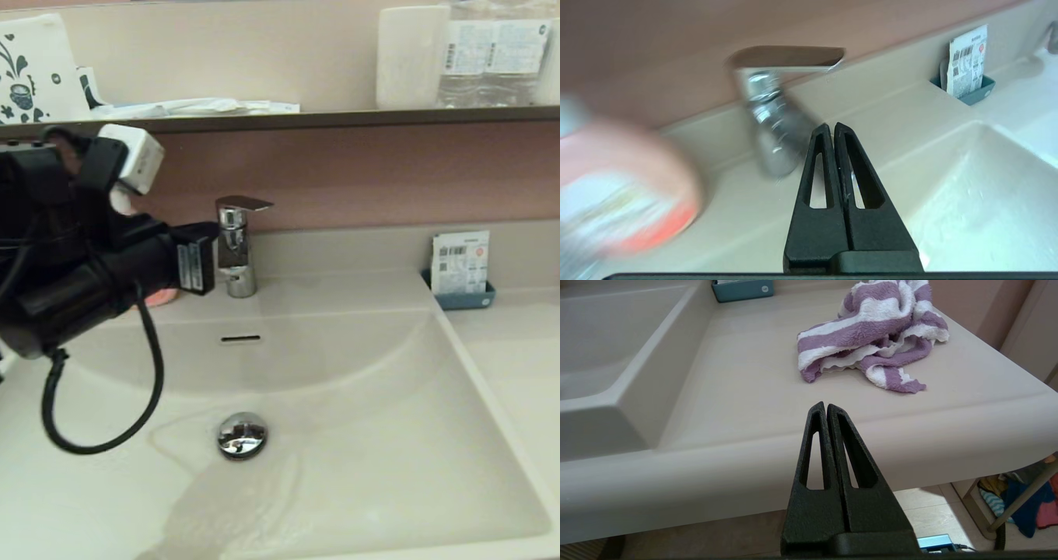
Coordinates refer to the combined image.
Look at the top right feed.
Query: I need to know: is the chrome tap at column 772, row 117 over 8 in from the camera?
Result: yes
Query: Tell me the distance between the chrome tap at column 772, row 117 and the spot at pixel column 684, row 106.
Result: Roughly 108 mm in a straight line.
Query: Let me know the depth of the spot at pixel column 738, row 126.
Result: I'd say 316 mm.
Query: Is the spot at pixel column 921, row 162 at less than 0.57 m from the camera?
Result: yes
